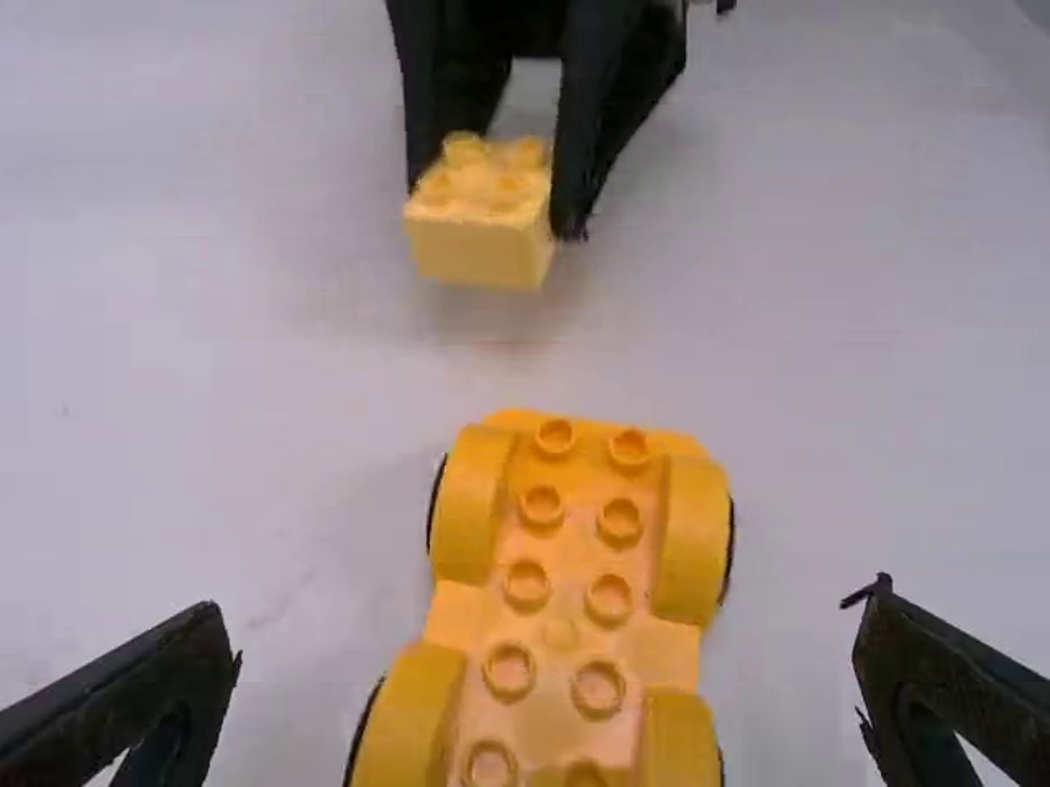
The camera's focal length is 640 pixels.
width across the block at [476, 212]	3.4 centimetres.
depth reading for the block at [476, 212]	14.8 centimetres.
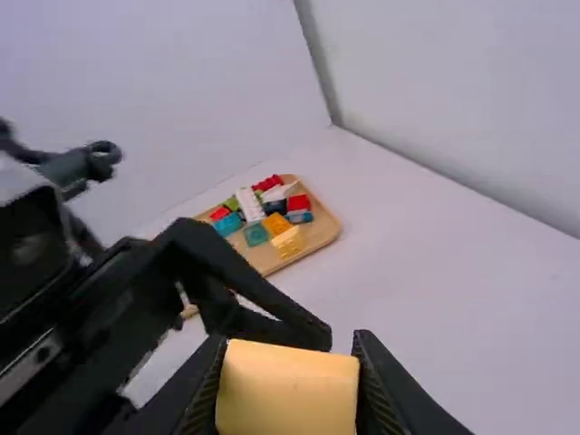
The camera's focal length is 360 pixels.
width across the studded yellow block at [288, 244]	4.2 centimetres.
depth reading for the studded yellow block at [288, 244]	52.0 centimetres.
